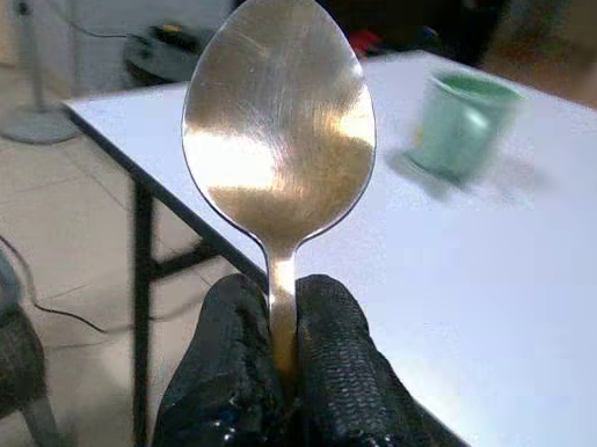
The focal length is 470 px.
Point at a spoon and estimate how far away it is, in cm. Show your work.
Pixel: (281, 129)
Opposite edges: (215, 211), (374, 140)
Apparent span = sqrt((374 - 215)^2 + (211 - 140)^2) = 174 px
Physical span ≈ 4.3 cm
Depth = focal length * physical span / apparent span = 470 * 4.3 / 174 = 11.6 cm
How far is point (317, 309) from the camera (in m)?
0.087
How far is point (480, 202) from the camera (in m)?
0.419
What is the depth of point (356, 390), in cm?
6.1
